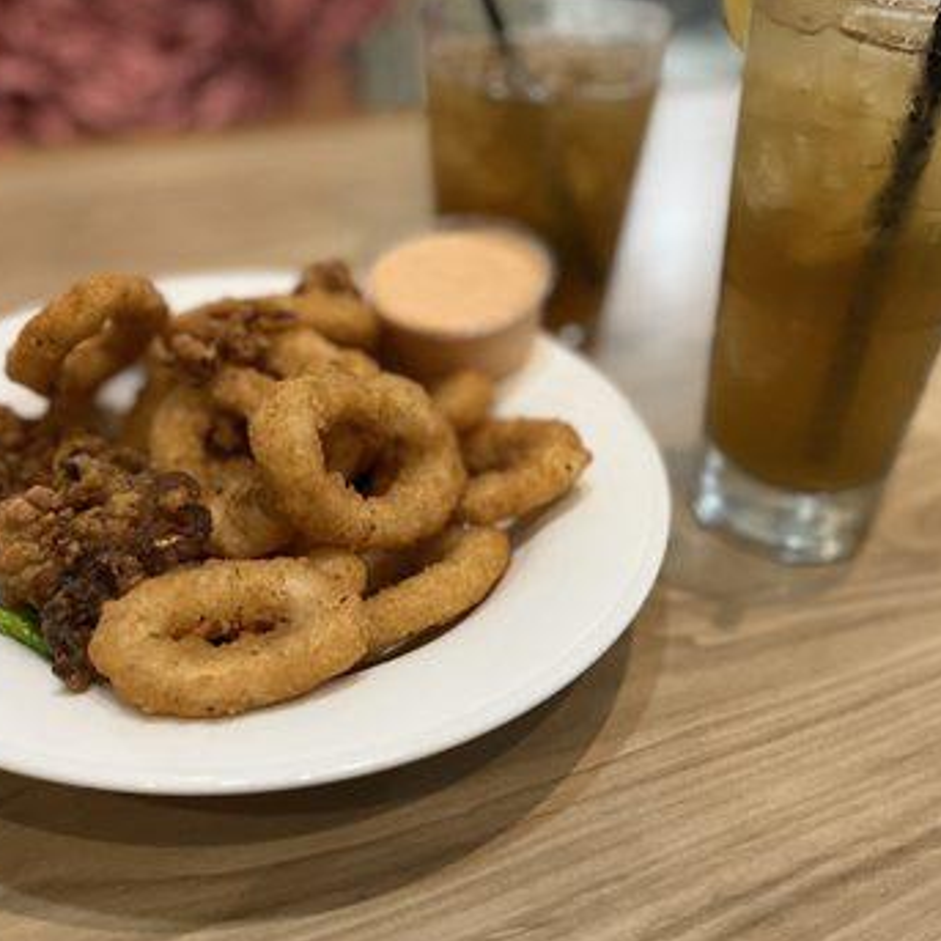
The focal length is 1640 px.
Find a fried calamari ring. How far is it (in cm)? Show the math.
Pixel: (229, 637)
Endpoints: (91, 657), (360, 618)
Apparent size = sqrt((360 - 91)^2 + (657 - 618)^2) = 272 px
Real size: about 6.8 cm
Depth = focal length * real size / apparent size = 1640 * 6.8 / 272 = 41.0 cm
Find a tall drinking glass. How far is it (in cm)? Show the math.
Pixel: (832, 259)
Endpoints: (761, 544), (920, 1)
Apparent size = sqrt((920 - 761)^2 + (544 - 1)^2) = 566 px
Real size: about 16.4 cm
Depth = focal length * real size / apparent size = 1640 * 16.4 / 566 = 47.5 cm
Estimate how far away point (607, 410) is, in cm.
52.1
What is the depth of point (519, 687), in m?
0.405
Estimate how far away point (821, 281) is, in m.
0.477
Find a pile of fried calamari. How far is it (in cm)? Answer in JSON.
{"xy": [240, 495], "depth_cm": 47.1}
